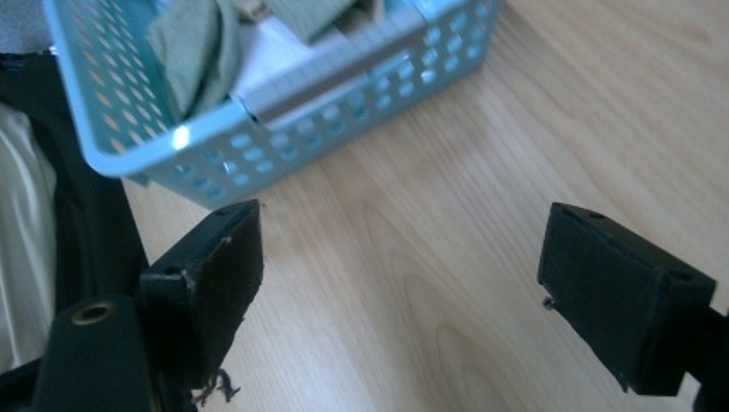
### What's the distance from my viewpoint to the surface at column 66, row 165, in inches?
About 10.7 in.

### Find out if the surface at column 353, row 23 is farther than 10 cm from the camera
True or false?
True.

